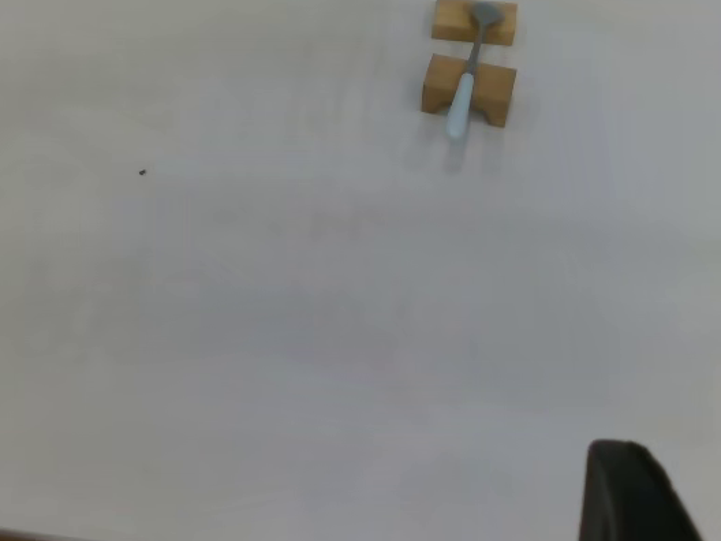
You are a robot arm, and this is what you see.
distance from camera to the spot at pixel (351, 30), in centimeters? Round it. 62 centimeters
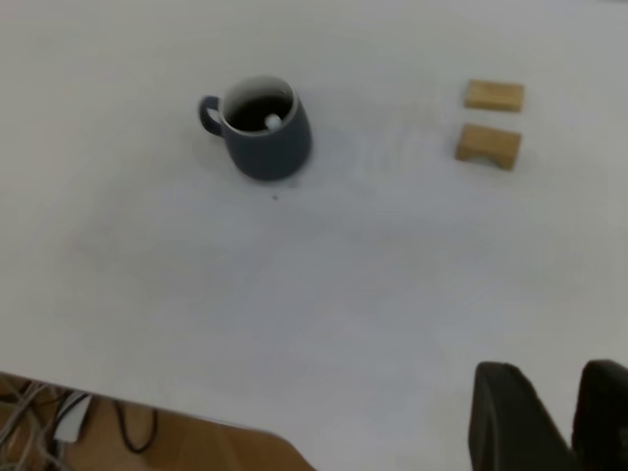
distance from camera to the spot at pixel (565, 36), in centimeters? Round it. 71 centimeters
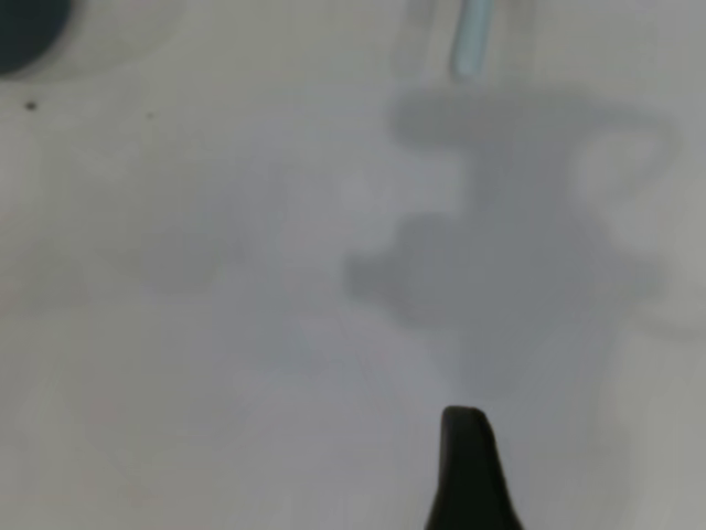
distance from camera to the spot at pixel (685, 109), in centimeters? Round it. 34 centimeters
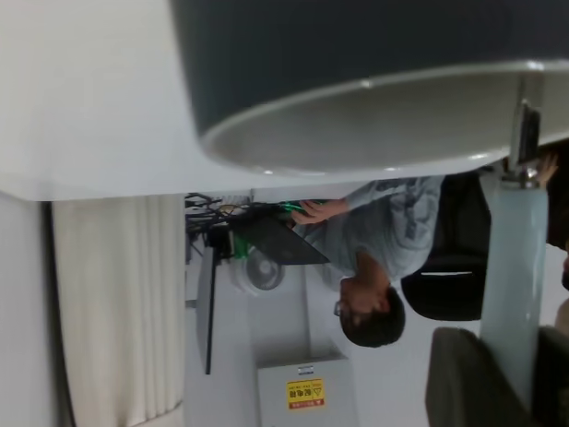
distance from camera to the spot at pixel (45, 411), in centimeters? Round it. 71 centimeters
